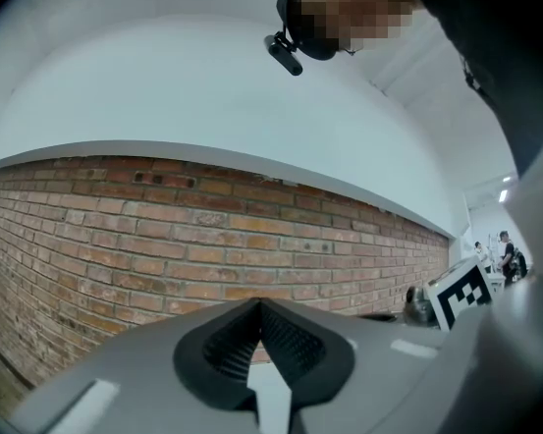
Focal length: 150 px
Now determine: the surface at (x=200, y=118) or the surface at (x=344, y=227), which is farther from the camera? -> surface at (x=344, y=227)
